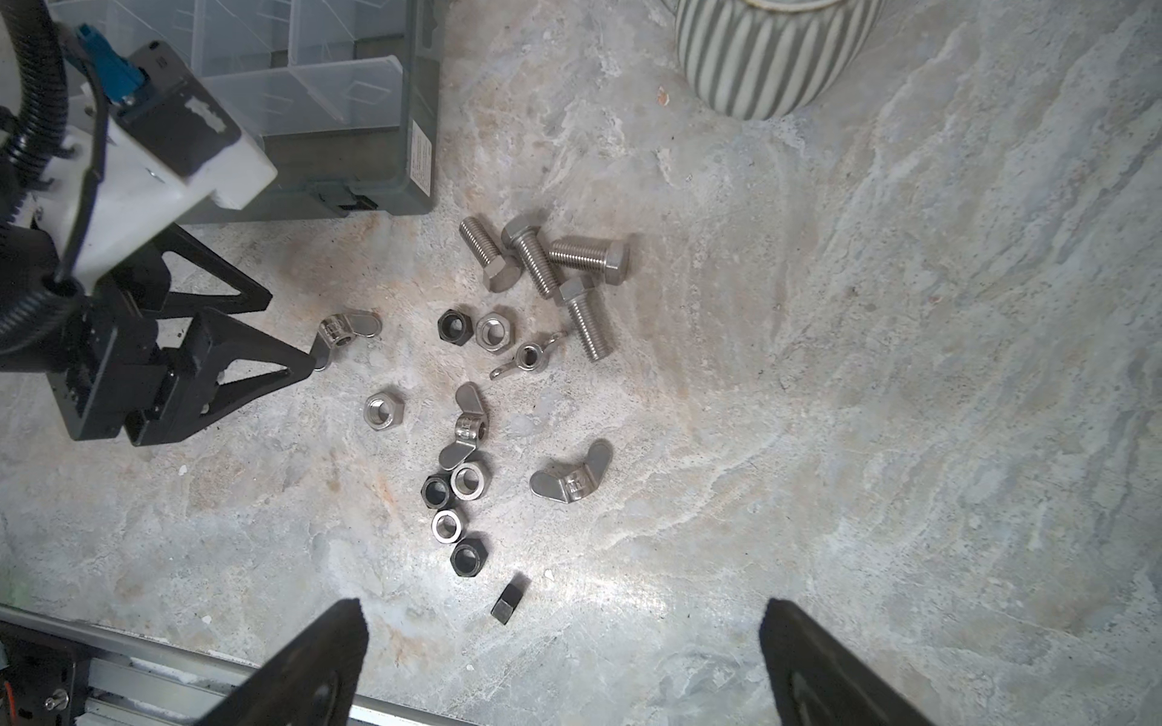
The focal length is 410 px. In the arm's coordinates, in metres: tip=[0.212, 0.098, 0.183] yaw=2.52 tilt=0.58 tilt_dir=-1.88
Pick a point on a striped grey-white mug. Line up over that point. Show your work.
Striped grey-white mug: pixel (764, 54)
Spot straight below the gripper: (609, 496)
Error right in the picture ≈ 0.083 m
Error up in the picture ≈ 0.211 m
Picture right, in the arm's axes = (cos(yaw), sin(yaw)) = (cos(2.52), sin(2.52)) = (-0.813, 0.582)
Picture up, in the arm's axes = (-sin(yaw), cos(yaw)) = (-0.582, -0.813)
Move = error right × picture right + error up × picture up = 0.083 × (-0.813, 0.582) + 0.211 × (-0.582, -0.813) = (-0.190, -0.123) m
New position = tip + move = (0.212, 0.098) + (-0.190, -0.123) = (0.022, -0.025) m
Length of the move = √((-0.190)² + (-0.123)²) = 0.226 m
Lined up before moving (within 0.02 m)? 0.226 ≥ 0.02, so no
